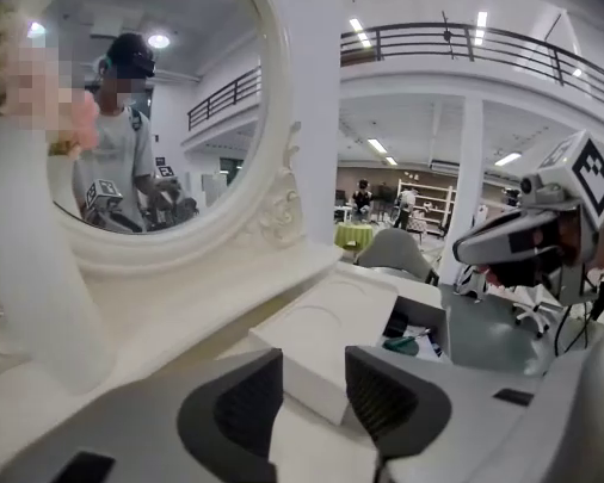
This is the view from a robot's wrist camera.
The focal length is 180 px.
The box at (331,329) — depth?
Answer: 22.0 centimetres
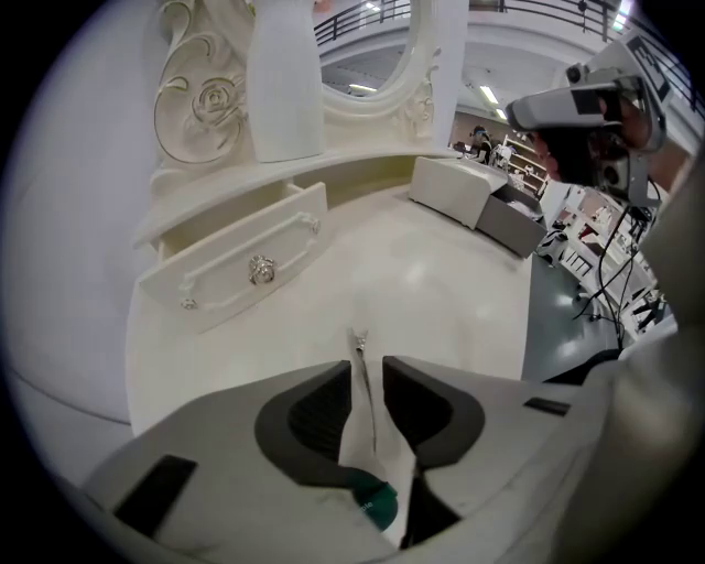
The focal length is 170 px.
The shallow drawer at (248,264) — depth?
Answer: 11.3 centimetres
